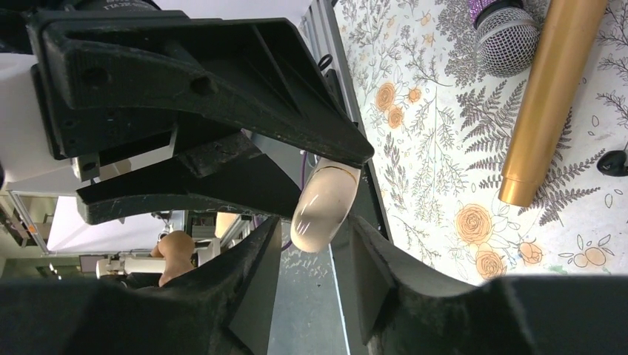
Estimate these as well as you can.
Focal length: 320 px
Horizontal centring requires the gold cylinder to move toward the left.
depth from camera, the gold cylinder vs the cream earbud: farther
Carrying the cream earbud to the gold cylinder means a horizontal move to the right in the frame.
